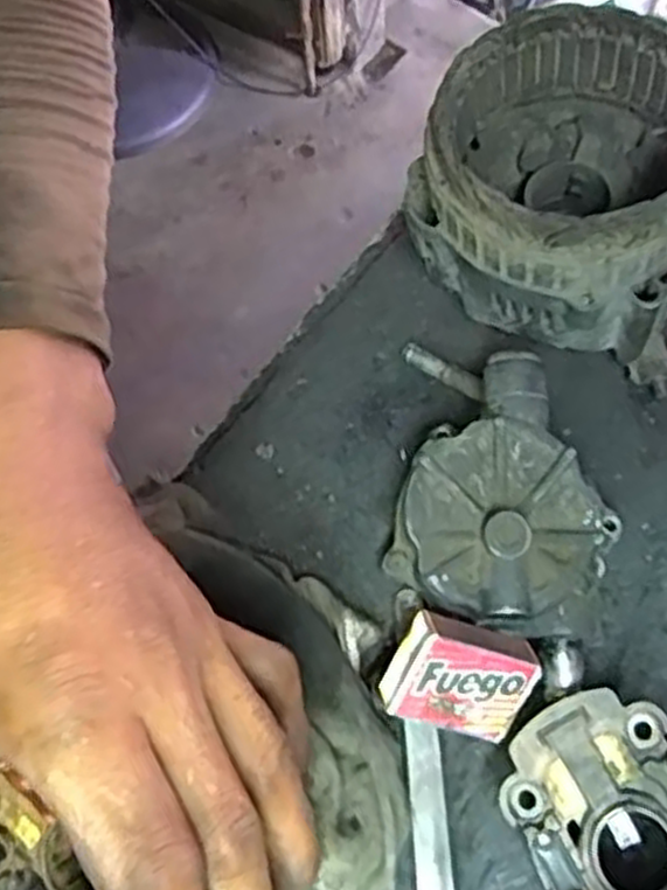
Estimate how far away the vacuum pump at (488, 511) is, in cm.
38.4
